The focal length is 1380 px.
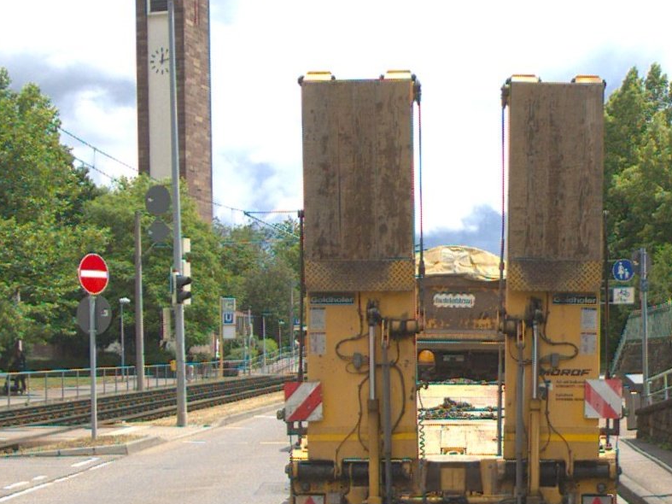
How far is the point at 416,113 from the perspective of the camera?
33.1 ft

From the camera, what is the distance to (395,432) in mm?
10010

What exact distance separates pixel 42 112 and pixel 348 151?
143 feet

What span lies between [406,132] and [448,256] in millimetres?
11583

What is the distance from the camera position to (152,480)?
16.9m

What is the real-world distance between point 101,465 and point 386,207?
33.0ft

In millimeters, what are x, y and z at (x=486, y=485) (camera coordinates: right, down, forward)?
(1141, 1688, 10339)

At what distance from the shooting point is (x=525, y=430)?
10.0m

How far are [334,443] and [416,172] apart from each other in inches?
78.4

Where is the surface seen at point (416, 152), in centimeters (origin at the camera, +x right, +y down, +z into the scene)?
(59, -68, 1004)

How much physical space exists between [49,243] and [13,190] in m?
3.85

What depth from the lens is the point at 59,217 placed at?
184 feet

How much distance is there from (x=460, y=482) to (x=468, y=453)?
1.11ft

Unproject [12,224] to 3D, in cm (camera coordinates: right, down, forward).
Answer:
(-1193, -95, 5257)

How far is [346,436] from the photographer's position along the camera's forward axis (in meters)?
10.1

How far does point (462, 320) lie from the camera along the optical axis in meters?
21.2

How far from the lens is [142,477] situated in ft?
56.1

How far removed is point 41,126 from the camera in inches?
1972
